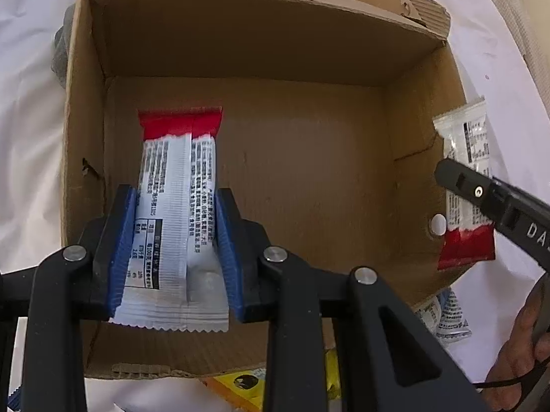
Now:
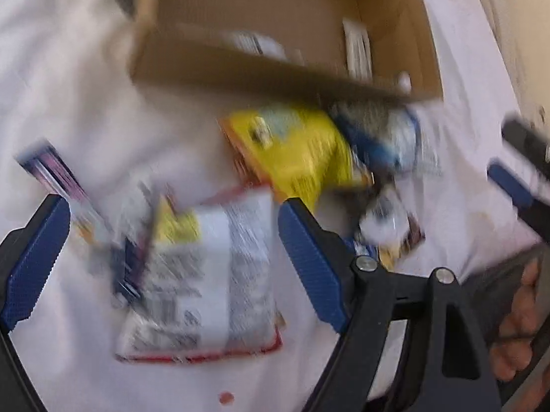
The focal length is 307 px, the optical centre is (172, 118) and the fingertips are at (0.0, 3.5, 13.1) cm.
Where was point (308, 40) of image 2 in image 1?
[322, 191]
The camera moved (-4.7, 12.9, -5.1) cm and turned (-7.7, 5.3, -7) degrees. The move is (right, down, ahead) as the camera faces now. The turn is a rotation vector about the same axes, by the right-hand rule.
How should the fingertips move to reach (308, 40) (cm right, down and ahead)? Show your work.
Same point in image 1: (322, 191)
Lens distortion: too large to triangulate
Depth ≈ 28.7 cm
Right of the camera ≈ 14.0 cm
Down from the camera ≈ -8.1 cm
Offset = (right, down, depth) - fingertips = (14.0, -8.1, 28.7) - (0.0, 3.5, 13.1) = (14.0, -11.6, 15.6) cm
Between the fingers? no
